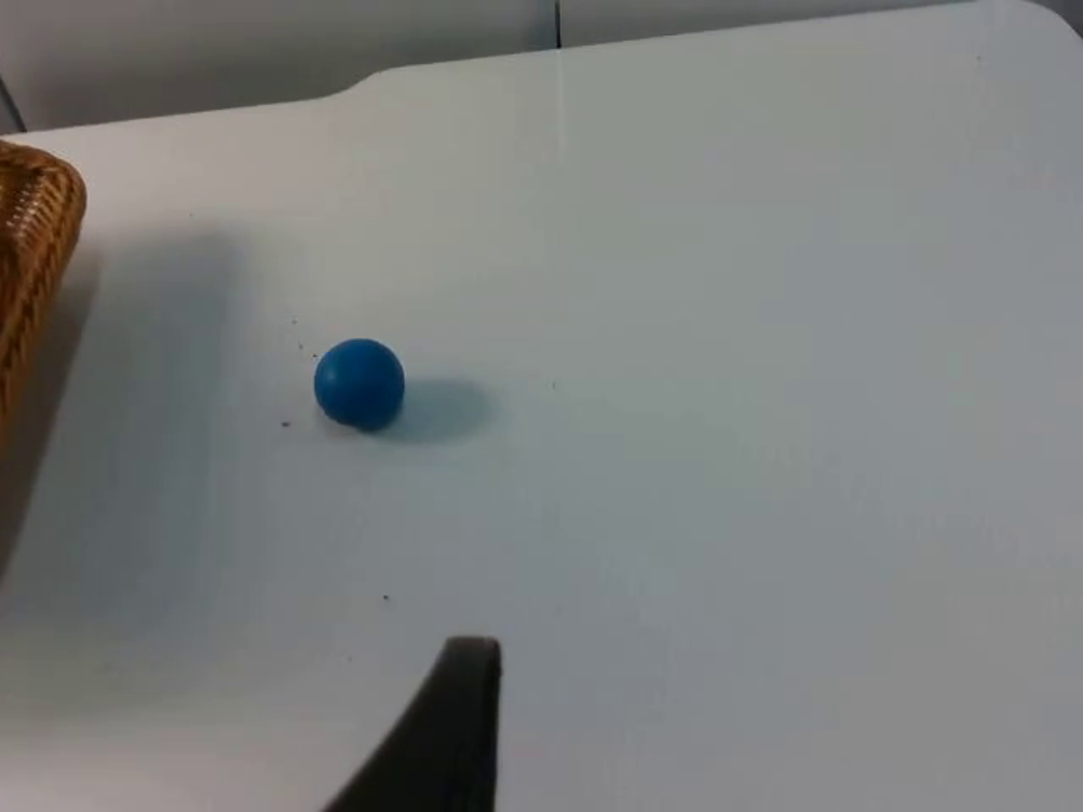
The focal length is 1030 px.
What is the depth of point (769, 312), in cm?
53.2
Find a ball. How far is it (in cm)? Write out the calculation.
Pixel: (357, 383)
Opposite edges: (313, 385), (405, 385)
Apparent size = 405 - 313 = 92 px
Real size: about 4.1 cm
Distance from the camera = focal length * real size / apparent size = 1030 * 4.1 / 92 = 45.9 cm
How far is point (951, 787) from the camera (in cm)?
35.3
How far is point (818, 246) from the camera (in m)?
0.566
